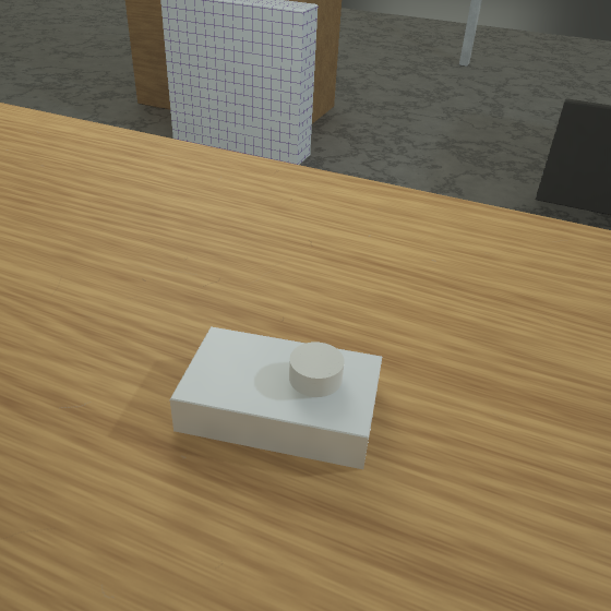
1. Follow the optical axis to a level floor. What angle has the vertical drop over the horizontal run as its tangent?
36°
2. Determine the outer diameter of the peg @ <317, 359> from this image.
1 inch
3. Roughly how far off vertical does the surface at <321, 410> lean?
90°
